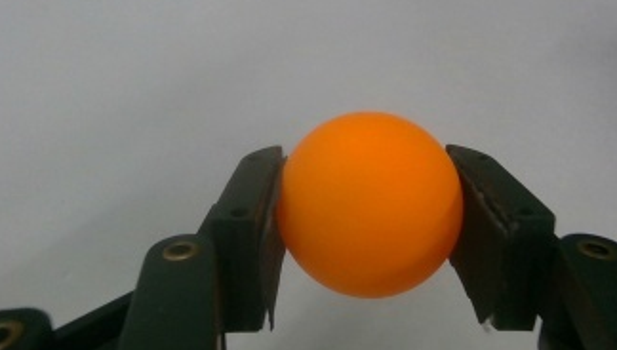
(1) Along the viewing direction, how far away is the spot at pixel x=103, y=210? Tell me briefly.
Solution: About 16.9 cm from the camera.
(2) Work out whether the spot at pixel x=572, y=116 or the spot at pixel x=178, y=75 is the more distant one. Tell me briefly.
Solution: The spot at pixel x=572, y=116, by depth.
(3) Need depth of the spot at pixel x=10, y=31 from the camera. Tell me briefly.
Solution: About 20.8 cm from the camera.
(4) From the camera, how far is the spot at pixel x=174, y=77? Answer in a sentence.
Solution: I'd estimate 21.0 cm.
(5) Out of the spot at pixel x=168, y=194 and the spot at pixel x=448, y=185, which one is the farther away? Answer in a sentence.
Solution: The spot at pixel x=168, y=194 lies farther out.
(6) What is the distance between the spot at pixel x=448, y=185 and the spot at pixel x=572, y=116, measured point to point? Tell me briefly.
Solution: Roughly 22.5 cm.
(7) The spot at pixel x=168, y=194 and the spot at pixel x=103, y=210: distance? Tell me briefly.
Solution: Close to 2.5 cm.
